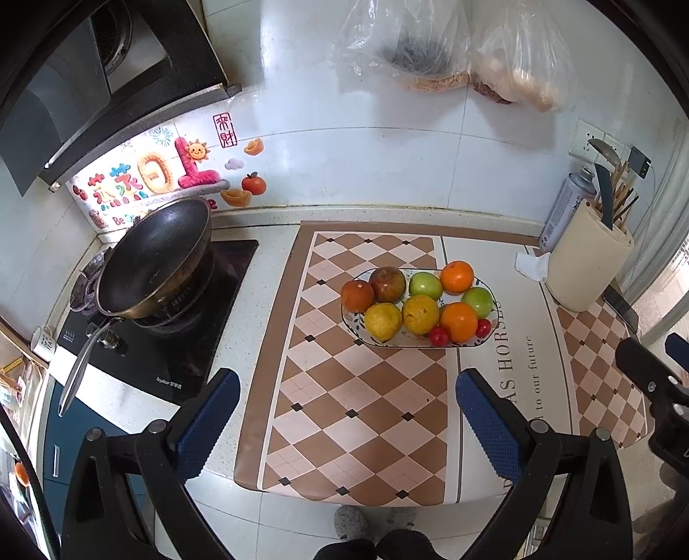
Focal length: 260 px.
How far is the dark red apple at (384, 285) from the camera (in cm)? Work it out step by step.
Real span ≈ 5.9 cm
Edge pixels: (370, 285), (406, 285)
Span in the image = 406 - 370 = 36 px
Distance = focal length × real span / span in the image = 260 × 5.9 / 36 = 42.6 cm
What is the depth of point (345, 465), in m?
0.315
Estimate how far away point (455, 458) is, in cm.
30.4
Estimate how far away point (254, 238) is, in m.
0.609
